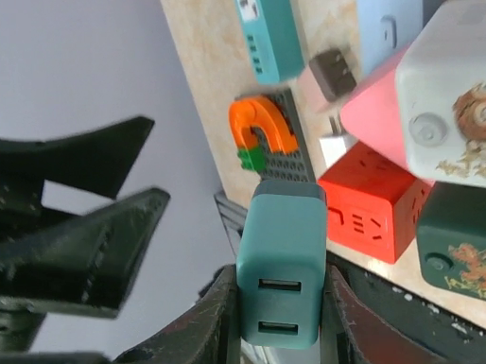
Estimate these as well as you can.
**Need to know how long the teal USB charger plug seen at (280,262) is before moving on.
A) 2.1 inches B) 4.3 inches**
A

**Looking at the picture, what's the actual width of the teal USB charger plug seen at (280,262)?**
1.0 inches

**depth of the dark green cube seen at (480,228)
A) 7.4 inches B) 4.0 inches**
A

